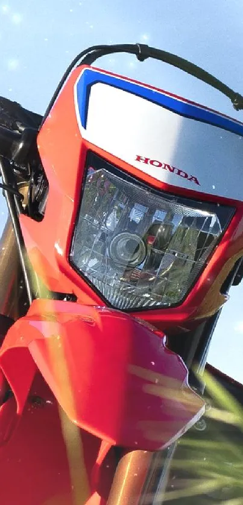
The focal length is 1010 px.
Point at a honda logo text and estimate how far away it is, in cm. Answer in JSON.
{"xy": [167, 168], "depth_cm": 118.9}
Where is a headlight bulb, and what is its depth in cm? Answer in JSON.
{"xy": [127, 249], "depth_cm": 120.1}
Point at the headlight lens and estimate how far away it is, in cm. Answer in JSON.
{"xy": [142, 239], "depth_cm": 120.0}
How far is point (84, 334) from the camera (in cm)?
101.2
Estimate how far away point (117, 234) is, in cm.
120.5
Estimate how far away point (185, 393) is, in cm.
103.0
